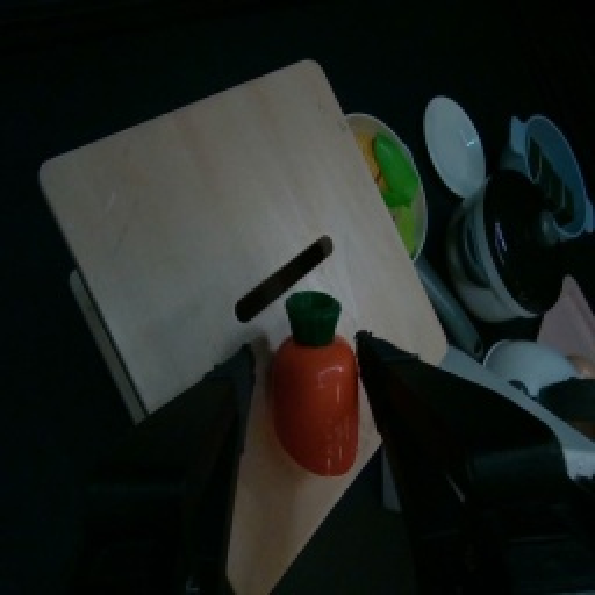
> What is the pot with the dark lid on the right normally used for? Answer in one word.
Cooking
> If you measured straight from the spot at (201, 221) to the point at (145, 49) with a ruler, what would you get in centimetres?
20.5 centimeters
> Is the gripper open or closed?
Partly open
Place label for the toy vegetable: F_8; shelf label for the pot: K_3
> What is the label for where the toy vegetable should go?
The toy vegetable should go to the place labelled F_8.
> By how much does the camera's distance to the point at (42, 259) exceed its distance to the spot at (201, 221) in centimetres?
7.7 centimeters
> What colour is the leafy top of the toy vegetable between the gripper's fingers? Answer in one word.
Green
